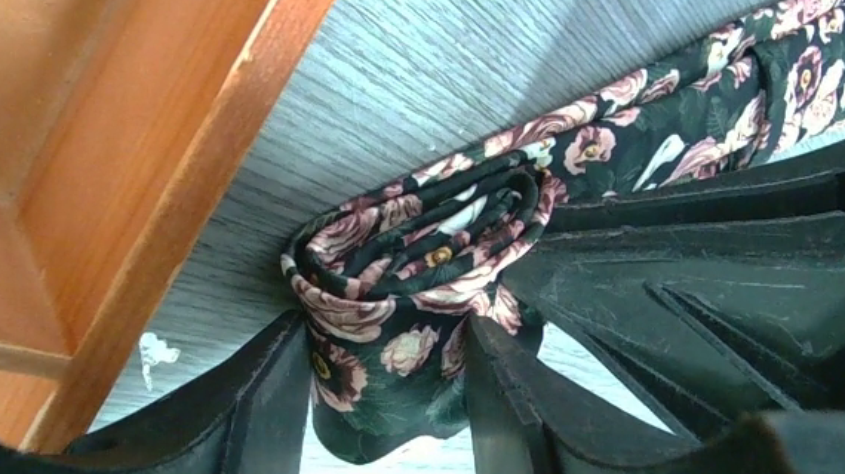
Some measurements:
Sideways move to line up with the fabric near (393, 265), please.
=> Right: 0.2 centimetres
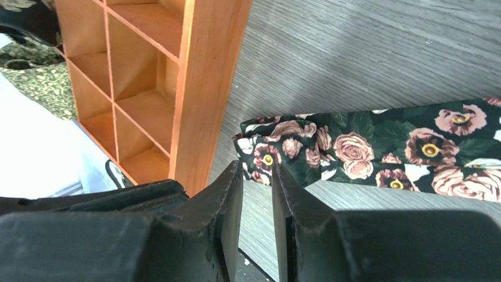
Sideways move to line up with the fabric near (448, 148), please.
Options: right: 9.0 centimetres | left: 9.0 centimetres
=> right: 9.0 centimetres
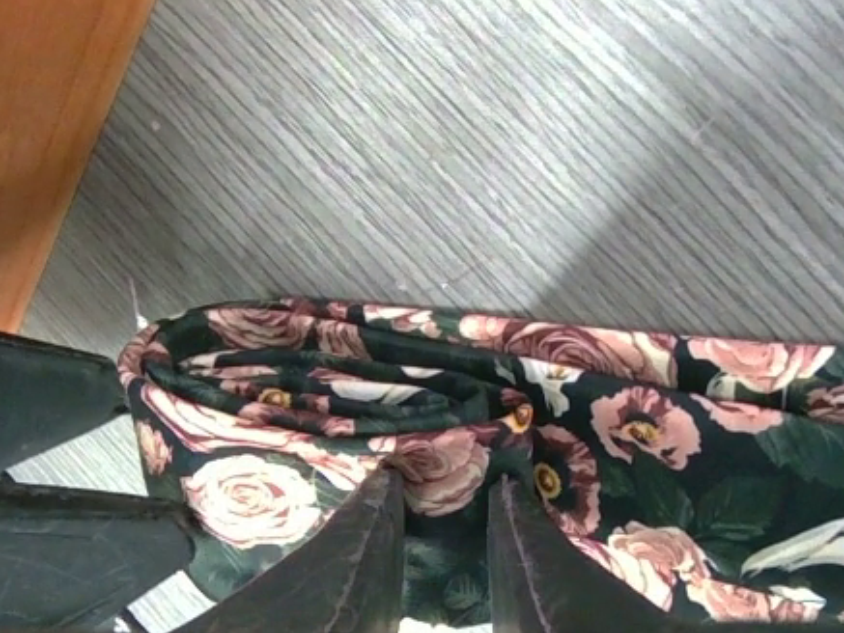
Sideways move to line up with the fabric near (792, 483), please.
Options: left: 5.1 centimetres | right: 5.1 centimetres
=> right: 5.1 centimetres
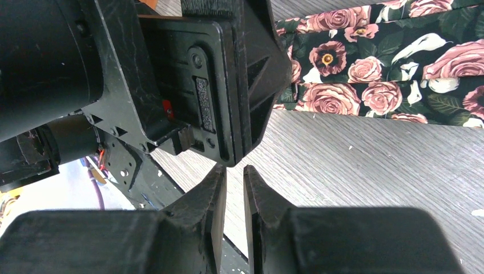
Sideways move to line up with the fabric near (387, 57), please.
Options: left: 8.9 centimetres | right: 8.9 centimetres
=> right: 8.9 centimetres
